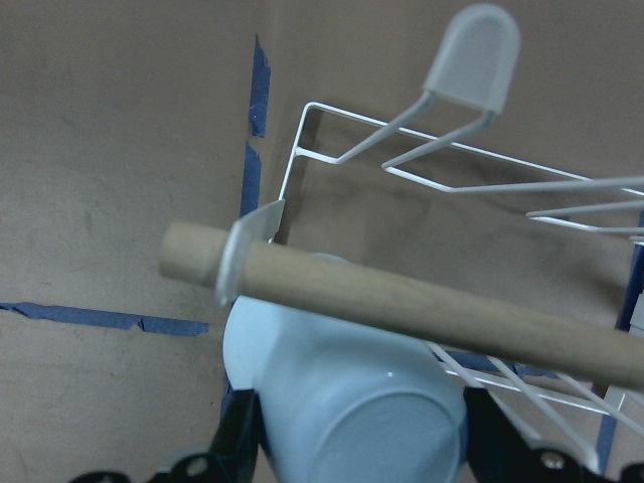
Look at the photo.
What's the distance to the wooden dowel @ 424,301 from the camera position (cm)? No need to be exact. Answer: 10 cm
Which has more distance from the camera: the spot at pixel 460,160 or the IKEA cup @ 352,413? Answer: The spot at pixel 460,160
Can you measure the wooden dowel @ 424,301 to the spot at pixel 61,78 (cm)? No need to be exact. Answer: 26 cm
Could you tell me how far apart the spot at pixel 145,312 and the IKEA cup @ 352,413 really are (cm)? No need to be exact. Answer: 20 cm
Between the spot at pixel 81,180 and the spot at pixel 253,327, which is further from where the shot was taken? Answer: The spot at pixel 81,180
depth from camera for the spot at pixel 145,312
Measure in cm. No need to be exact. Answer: 28 cm
